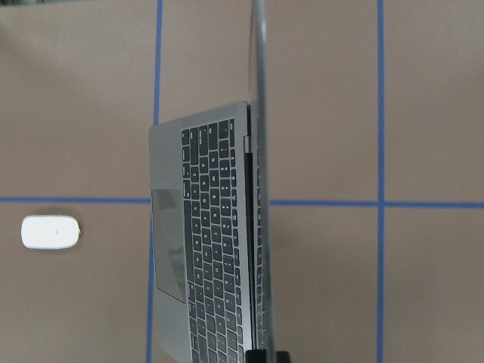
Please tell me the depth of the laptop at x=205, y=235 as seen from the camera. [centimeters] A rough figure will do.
30 centimeters.
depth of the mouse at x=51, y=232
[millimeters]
661 millimeters.
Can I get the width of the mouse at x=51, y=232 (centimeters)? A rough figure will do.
7 centimeters.
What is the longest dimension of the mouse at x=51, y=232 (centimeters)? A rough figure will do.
12 centimeters.
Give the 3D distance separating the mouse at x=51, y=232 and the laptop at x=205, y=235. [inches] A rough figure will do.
19 inches.
